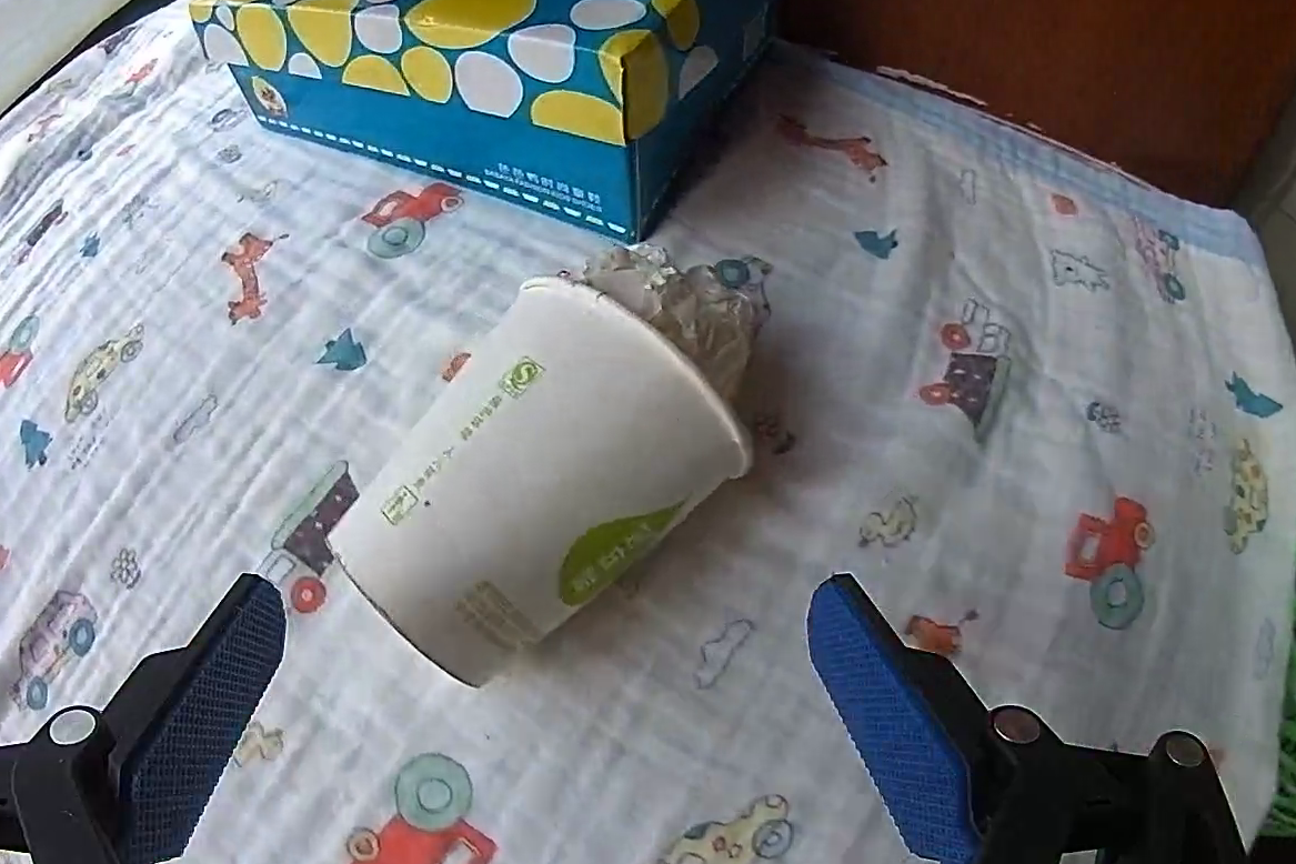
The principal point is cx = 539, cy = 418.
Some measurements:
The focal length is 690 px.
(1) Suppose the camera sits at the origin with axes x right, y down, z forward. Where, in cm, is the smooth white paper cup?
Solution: (0.6, 1.0, 14.2)
